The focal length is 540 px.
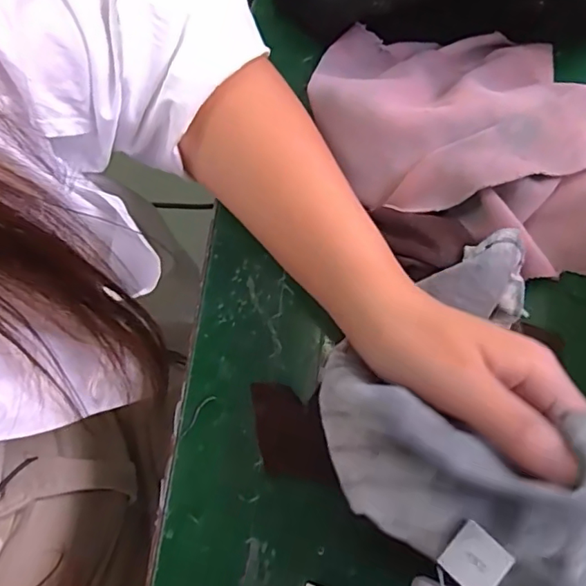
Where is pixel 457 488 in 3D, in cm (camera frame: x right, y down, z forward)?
(6.4, 7.4, 20.3)

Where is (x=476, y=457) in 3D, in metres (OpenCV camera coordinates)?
(0.064, 0.056, 0.182)

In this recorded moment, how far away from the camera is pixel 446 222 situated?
0.894ft

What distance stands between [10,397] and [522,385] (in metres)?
0.204

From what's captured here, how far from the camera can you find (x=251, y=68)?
0.283m

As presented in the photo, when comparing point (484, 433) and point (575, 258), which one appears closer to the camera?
point (484, 433)

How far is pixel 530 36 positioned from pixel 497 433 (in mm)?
259

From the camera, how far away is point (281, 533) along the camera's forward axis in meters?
0.268

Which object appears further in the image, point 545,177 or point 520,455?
point 545,177

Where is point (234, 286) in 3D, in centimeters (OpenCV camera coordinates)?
(-3.2, -0.4, 31.2)

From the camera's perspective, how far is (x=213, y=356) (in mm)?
300

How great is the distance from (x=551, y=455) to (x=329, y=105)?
8.58 inches

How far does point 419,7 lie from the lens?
307 millimetres

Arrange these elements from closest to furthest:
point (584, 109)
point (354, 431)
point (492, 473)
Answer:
point (492, 473)
point (354, 431)
point (584, 109)

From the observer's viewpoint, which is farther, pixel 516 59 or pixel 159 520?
pixel 516 59

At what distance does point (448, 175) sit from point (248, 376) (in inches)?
5.87

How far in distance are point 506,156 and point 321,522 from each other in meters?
0.204

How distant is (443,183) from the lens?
0.271 metres

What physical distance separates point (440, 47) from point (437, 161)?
0.345 feet

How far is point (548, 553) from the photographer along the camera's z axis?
0.192 m

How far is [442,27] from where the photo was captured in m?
0.322

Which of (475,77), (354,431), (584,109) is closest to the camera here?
(354,431)

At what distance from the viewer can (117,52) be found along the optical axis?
26.2 centimetres
